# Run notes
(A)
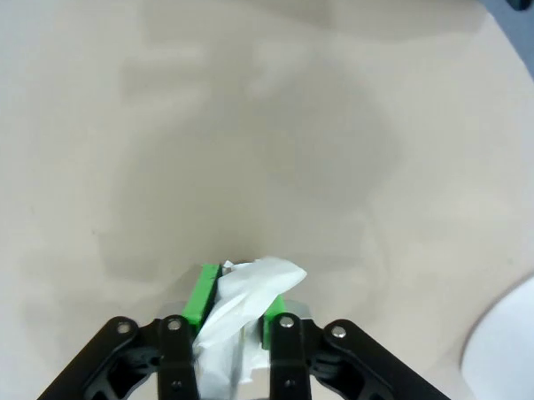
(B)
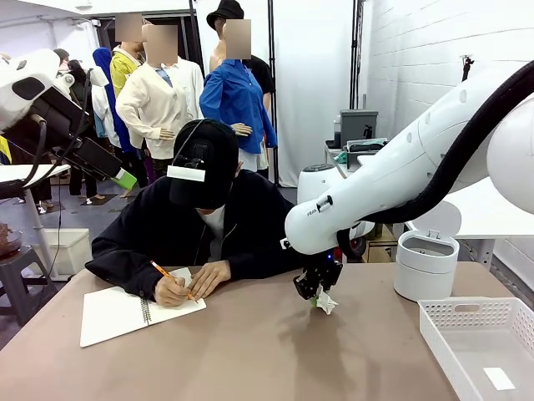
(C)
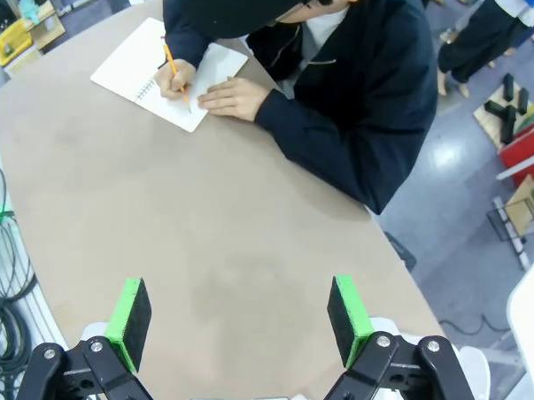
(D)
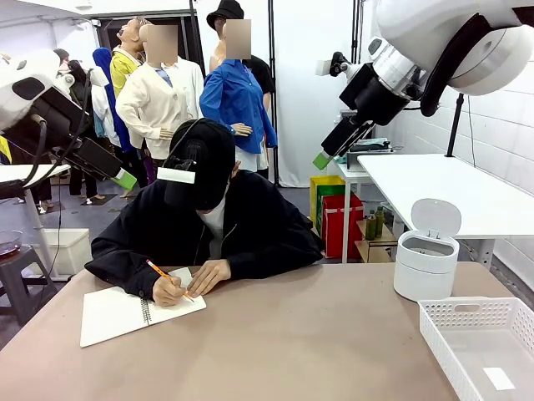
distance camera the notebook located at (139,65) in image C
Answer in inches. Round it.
Looking through the camera, the notebook located at (139,65) in image C is about 24 in away.
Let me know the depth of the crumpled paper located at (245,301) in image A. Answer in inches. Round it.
The camera depth at the crumpled paper located at (245,301) in image A is 5 in.
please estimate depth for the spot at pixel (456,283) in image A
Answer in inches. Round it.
The spot at pixel (456,283) in image A lies at roughly 7 in from the camera.
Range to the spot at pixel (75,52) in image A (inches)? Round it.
Seen from the camera, the spot at pixel (75,52) in image A lies at a depth of 4 in.
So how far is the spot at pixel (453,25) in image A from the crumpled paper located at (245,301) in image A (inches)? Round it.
The straight-line distance between the spot at pixel (453,25) in image A and the crumpled paper located at (245,301) in image A is 6 in.
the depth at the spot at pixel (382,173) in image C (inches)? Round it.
Along the camera's viewing axis, the spot at pixel (382,173) in image C is 20 in out.
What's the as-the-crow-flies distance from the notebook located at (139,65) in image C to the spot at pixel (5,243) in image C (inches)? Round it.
The distance of the notebook located at (139,65) in image C from the spot at pixel (5,243) in image C is about 22 in.
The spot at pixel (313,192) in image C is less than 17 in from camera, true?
No.
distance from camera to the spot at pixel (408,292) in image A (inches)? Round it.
The estimated depth of the spot at pixel (408,292) in image A from the camera is 7 in.
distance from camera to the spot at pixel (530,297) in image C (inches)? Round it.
By my estimate, the spot at pixel (530,297) in image C is 22 in from the camera.
